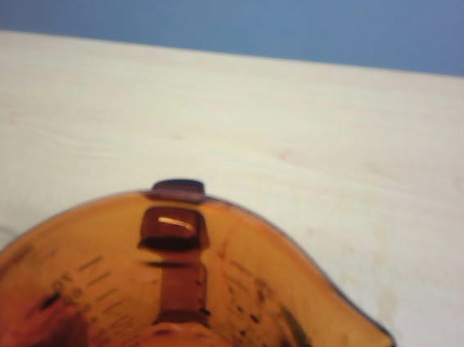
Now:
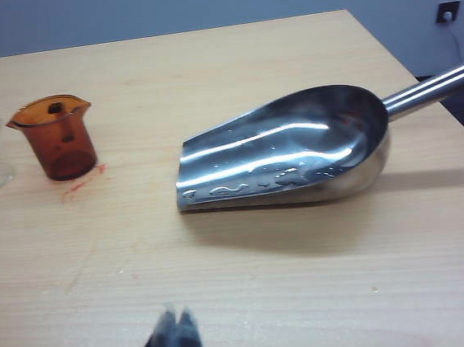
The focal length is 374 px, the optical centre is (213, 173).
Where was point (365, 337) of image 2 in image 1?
out of view
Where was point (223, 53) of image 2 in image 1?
[443, 139]
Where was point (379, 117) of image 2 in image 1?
out of view
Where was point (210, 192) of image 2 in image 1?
out of view
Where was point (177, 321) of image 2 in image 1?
out of view
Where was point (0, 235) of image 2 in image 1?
out of view
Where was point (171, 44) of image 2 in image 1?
[342, 91]
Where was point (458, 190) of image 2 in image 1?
out of view
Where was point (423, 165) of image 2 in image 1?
out of view
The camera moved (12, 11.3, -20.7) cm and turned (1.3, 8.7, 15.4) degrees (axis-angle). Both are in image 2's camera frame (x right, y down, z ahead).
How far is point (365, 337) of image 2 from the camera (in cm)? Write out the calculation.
Match in image 1: out of view, so can't triangulate
Depth by eye ≈ 20.3 cm
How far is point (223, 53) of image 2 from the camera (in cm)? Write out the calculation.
Match in image 1: (443, 139)
Lens distortion: small
Corrected for the turn = (443, 139) rotated by (-1.3, -8.7, -15.4) degrees = (357, 102)
Disparity in x = 357 - 223 = 134 px
Pixels from centre = 357 - 213 = 144 px
Depth = (focal length · move right - pixels from centre · move ahead) / disparity = (374 · 12 - 144 · (-20.7)) / 134 = (4488 - (-2980.8)) / 134 = 7468.8 / 134 = 55.7 cm
